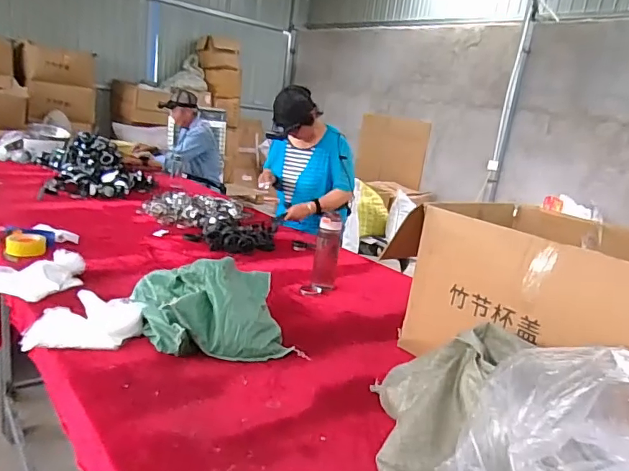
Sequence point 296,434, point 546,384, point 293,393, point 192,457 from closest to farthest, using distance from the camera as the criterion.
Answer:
1. point 546,384
2. point 192,457
3. point 296,434
4. point 293,393

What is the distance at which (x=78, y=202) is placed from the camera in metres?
2.403

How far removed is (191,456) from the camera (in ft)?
2.540

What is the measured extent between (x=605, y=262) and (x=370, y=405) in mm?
516

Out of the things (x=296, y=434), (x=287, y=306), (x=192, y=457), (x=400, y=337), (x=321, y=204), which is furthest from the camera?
(x=321, y=204)

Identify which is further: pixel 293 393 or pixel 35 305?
pixel 35 305

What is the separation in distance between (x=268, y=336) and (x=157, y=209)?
4.580 ft

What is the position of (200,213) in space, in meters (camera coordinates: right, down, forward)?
(-0.529, -0.103, 2.299)

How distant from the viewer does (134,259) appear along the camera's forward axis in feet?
5.608

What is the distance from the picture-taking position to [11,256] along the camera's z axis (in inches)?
61.93

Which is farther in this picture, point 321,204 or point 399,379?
point 321,204

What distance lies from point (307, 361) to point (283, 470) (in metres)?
0.370

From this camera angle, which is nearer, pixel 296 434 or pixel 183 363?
pixel 296 434

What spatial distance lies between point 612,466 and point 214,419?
24.63 inches

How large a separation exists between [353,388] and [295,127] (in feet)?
4.766

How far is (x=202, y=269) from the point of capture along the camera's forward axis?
115.7 cm

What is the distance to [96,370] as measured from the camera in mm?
984

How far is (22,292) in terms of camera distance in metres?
1.259

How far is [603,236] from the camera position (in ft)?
4.106

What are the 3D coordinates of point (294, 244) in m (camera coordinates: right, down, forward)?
(-0.086, 0.041, 2.105)

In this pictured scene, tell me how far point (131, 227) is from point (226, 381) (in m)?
1.264

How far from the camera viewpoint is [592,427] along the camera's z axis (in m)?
0.589

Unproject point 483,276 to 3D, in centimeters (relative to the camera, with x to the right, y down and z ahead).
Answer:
(37.0, 9.0, 105.9)
